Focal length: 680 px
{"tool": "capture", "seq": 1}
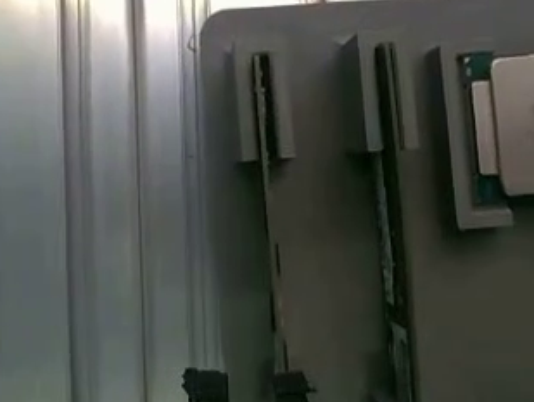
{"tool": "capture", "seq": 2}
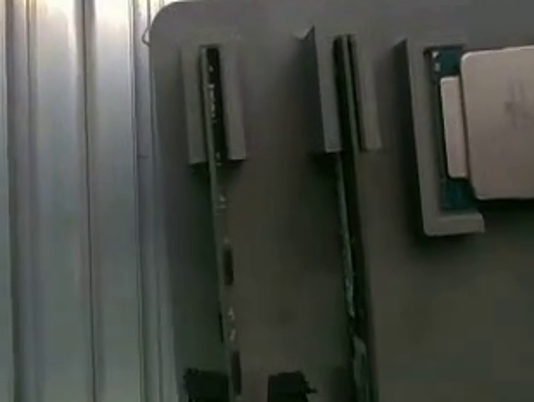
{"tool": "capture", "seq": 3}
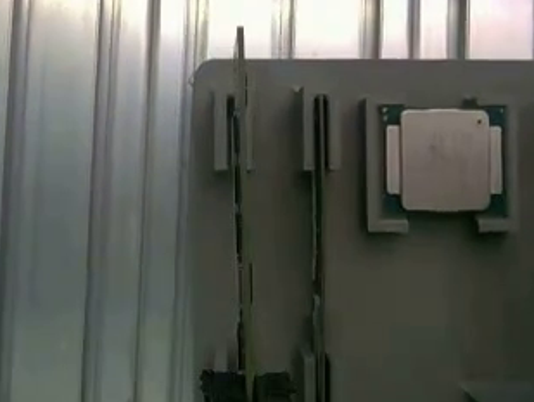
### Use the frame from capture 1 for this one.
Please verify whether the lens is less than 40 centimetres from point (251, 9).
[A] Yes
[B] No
[A]

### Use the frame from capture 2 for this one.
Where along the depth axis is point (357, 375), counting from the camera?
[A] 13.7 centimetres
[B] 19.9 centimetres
[B]

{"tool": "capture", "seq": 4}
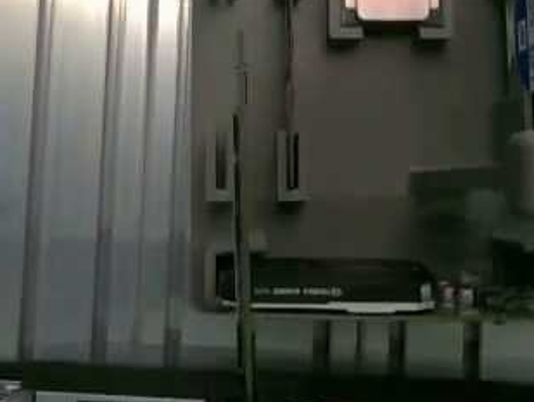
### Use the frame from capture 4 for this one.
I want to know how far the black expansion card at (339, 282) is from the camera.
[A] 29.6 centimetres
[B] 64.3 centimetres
[A]

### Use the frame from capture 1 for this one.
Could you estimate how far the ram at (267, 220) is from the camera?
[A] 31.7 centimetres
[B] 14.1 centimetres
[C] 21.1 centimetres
[C]

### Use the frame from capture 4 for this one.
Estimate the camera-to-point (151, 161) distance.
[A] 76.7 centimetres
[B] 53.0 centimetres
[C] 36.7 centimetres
[C]

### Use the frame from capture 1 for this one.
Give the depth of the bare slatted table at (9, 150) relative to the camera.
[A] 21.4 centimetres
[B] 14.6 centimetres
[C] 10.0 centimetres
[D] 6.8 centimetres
[A]

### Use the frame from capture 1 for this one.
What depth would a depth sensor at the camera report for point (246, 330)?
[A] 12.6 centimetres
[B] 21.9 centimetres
[B]

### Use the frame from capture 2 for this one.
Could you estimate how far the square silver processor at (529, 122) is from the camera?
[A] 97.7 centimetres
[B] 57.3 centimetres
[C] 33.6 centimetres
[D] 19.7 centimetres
[D]

